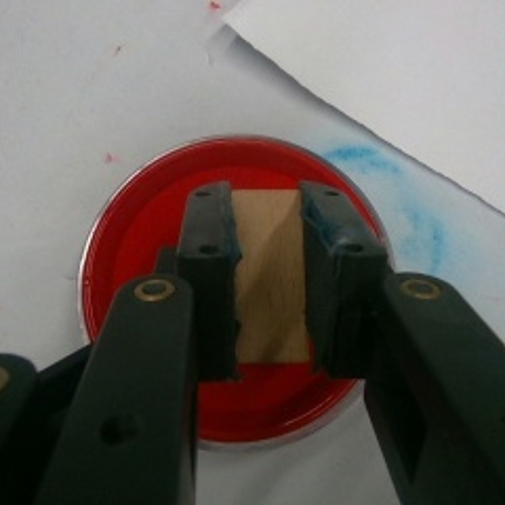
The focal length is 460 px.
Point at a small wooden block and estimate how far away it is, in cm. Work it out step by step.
Location: (272, 341)
Endpoints: (268, 189), (273, 361)
Span in the image = √((273 − 268)² + (361 − 189)²) = 172 px
Actual span ≈ 3.8 cm
Depth = focal length × actual span / span in the image = 460 × 3.8 / 172 = 10.2 cm
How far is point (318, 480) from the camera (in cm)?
11.3
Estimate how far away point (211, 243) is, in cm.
8.3
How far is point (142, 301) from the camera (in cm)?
7.4
